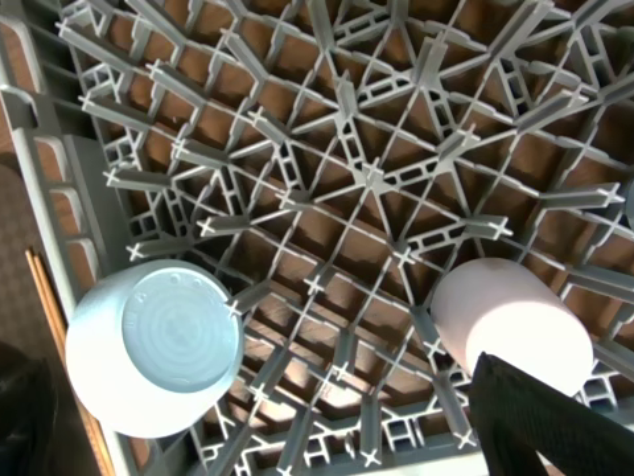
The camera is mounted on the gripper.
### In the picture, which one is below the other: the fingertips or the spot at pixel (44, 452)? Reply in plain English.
The spot at pixel (44, 452) appears below the fingertips in the picture.

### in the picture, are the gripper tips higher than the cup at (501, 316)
No.

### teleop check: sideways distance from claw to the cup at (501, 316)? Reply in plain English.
Lining my fingers up with the cup at (501, 316) takes a sideways move of 117 millimeters right.

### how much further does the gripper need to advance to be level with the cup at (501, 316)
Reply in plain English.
Along the gripper's pointing direction, the cup at (501, 316) lies ahead of the fingertips by 107 millimeters.

